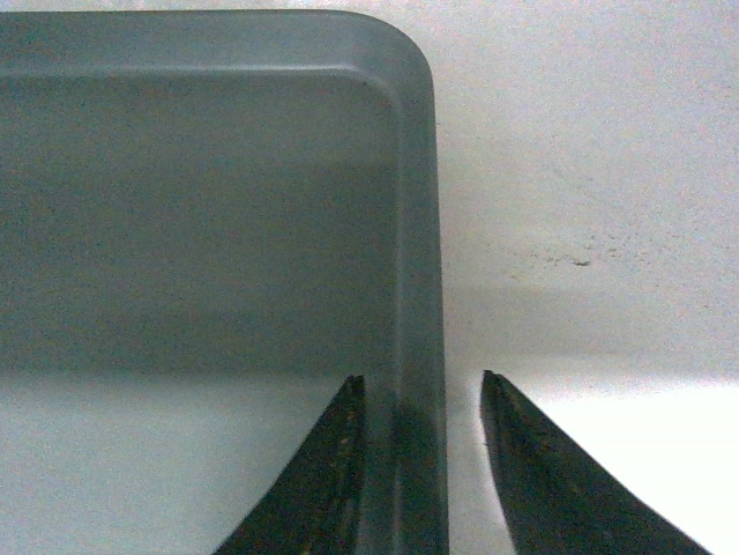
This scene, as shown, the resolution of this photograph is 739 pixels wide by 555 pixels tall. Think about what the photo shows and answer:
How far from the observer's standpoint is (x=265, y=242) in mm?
125

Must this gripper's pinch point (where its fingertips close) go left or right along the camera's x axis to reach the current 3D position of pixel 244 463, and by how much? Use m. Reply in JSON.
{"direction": "left", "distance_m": 0.038}

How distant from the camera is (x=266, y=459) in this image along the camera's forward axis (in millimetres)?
99

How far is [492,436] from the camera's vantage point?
90 mm

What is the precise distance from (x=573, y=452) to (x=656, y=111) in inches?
5.08

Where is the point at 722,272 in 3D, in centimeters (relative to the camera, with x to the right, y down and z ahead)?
(9.3, -0.3, 12.3)

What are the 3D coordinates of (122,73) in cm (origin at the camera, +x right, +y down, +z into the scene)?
(-8.7, -7.2, 15.7)

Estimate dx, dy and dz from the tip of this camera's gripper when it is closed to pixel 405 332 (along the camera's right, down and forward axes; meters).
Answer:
(-0.002, -0.012, 0.009)

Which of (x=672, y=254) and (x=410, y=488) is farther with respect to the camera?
(x=672, y=254)

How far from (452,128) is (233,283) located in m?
0.086

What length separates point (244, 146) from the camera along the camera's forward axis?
0.141 meters

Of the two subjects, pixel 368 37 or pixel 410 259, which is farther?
pixel 368 37

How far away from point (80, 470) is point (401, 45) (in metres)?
0.141

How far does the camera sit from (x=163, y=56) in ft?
0.508

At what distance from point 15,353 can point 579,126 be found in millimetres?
172

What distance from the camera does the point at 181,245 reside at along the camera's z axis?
12.6cm

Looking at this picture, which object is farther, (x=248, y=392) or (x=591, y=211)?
(x=591, y=211)

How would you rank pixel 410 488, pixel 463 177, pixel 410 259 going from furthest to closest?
pixel 463 177, pixel 410 259, pixel 410 488

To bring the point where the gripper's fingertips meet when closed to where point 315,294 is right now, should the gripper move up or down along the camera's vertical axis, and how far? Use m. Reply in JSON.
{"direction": "up", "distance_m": 0.021}

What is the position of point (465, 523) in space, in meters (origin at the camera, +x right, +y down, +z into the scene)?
(0.018, 0.048, 0.092)

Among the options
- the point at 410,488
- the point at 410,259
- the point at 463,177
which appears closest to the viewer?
the point at 410,488

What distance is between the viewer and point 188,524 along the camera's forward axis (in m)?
0.094

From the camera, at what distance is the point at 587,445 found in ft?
0.340

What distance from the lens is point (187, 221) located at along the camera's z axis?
0.425 feet

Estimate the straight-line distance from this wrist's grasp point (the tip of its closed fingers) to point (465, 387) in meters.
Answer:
0.015

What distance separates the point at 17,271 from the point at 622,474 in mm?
158
